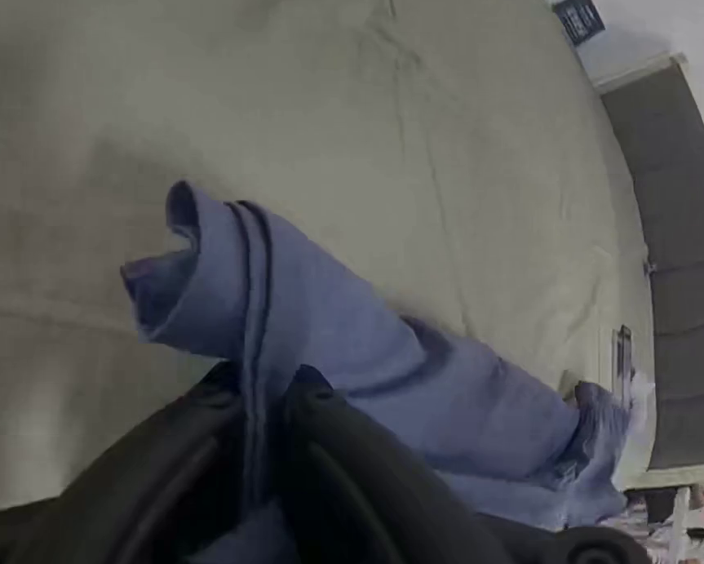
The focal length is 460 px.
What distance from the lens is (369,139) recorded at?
0.869ft

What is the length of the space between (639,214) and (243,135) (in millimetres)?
1251

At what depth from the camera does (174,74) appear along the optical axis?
0.549 feet

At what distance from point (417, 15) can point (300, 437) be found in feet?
1.199

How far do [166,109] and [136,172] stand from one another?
31mm

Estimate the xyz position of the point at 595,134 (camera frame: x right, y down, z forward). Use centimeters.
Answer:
(59.8, -31.7, 98.9)

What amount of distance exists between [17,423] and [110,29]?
0.150 m

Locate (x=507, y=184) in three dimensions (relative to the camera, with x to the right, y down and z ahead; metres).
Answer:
(0.154, -0.089, 0.434)

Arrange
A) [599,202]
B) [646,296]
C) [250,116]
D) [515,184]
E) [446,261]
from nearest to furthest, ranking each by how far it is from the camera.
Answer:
[250,116] < [446,261] < [515,184] < [599,202] < [646,296]

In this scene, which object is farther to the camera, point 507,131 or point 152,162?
point 507,131

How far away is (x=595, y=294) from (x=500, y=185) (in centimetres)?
38.7

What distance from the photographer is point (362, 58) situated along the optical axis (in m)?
0.270

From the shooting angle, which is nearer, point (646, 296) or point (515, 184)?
point (515, 184)

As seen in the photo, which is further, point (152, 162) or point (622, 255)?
point (622, 255)

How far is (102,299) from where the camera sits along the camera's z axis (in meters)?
0.142

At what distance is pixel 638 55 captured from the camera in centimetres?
121.0

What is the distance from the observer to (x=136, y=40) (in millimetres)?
153

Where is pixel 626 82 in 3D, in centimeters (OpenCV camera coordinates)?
(91.5, -57.4, 125.2)

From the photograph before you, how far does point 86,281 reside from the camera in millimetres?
138

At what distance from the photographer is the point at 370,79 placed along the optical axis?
27.3 centimetres

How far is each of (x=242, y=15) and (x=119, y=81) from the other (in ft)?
0.270

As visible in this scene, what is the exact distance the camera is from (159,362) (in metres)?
0.159

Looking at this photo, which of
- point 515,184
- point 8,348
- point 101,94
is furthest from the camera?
point 515,184
